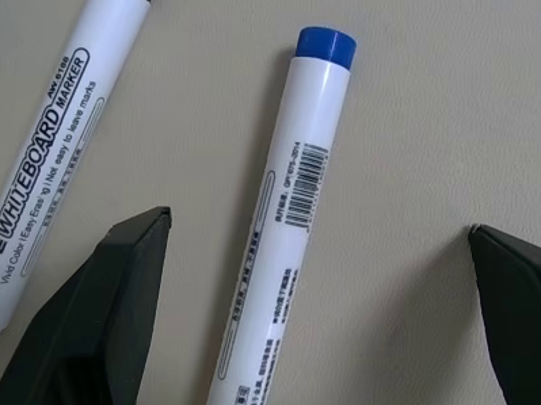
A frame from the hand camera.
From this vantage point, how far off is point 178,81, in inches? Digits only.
5.7

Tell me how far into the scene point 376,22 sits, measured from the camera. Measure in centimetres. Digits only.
13.9

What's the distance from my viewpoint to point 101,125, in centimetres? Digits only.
14.8

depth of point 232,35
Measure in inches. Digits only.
5.7

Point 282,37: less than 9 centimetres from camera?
No

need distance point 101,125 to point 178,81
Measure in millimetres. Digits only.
25

